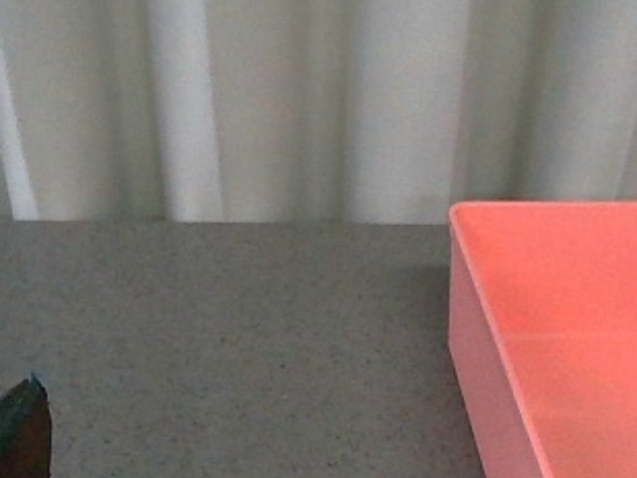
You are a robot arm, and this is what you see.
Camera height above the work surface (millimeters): 356
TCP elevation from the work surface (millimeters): 285
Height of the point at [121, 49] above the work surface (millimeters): 136
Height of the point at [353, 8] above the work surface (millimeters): 172
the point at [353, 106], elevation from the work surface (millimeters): 91
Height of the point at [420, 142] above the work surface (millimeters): 70
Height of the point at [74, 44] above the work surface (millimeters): 146
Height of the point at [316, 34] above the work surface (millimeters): 147
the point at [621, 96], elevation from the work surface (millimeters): 115
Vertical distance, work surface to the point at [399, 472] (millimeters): 0
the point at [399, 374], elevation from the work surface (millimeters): 0
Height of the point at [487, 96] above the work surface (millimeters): 97
